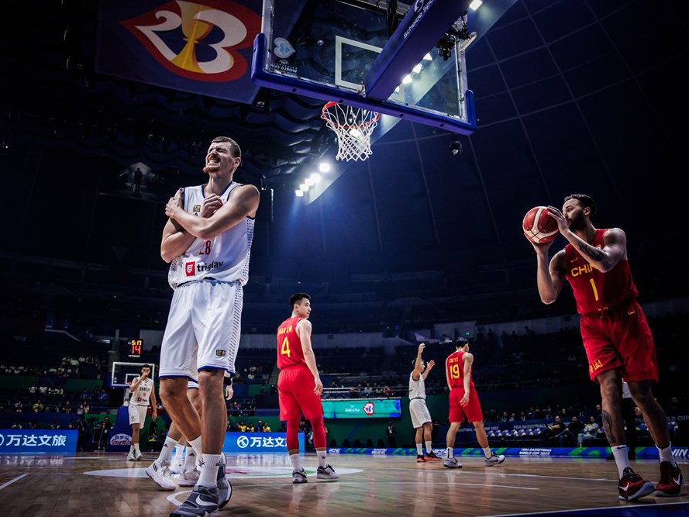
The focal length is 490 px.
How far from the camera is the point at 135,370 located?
22.4m

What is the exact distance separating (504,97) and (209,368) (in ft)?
64.1

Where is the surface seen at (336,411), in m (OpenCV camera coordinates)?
(-0.38, 7.62, 24.18)

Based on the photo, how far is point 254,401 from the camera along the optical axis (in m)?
24.9

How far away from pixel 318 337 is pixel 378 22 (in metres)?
25.1

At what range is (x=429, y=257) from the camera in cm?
2871

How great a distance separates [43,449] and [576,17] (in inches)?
892

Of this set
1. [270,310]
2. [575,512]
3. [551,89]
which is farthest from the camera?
[270,310]

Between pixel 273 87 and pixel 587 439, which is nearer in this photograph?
pixel 273 87

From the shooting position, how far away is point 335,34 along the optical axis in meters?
8.14

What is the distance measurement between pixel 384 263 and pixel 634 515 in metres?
27.1

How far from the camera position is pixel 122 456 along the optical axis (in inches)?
506

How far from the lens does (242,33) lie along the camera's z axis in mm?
10990

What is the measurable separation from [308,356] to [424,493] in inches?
92.7

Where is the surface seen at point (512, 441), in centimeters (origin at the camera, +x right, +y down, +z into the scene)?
(559, 608, 1614)

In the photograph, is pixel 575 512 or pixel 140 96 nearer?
pixel 575 512

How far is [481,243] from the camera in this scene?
27.1 m

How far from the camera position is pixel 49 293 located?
28874 mm

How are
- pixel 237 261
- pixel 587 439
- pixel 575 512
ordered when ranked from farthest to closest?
pixel 587 439 → pixel 237 261 → pixel 575 512

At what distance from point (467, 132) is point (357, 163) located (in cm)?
1523

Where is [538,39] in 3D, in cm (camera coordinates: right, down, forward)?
(687, -778, 1721)

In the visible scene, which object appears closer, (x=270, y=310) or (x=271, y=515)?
(x=271, y=515)

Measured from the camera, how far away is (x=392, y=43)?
22.9ft
